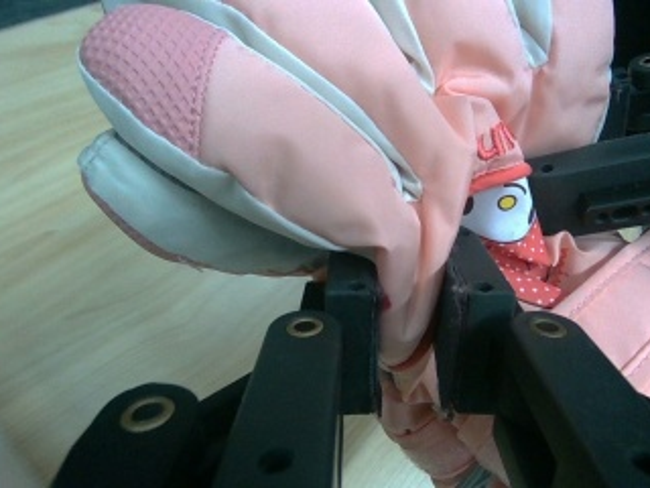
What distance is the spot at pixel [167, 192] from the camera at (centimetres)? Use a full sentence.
The distance from the camera to the spot at pixel [167, 192] is 7.8 centimetres.
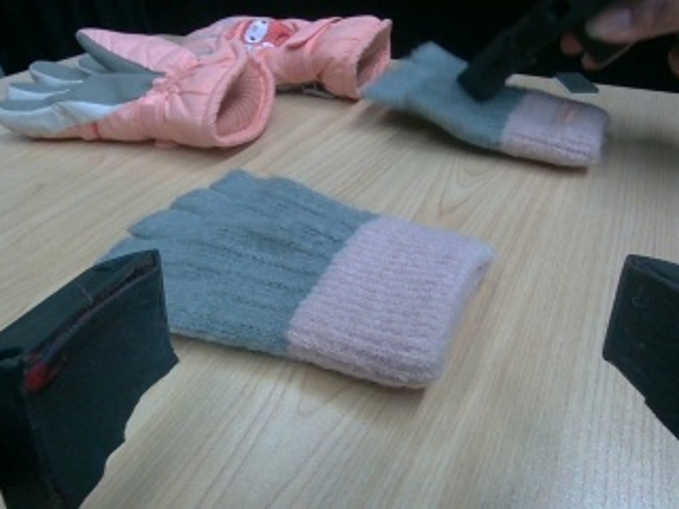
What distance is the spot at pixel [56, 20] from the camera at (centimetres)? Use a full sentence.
The distance from the camera to the spot at pixel [56, 20] is 130.4 centimetres.
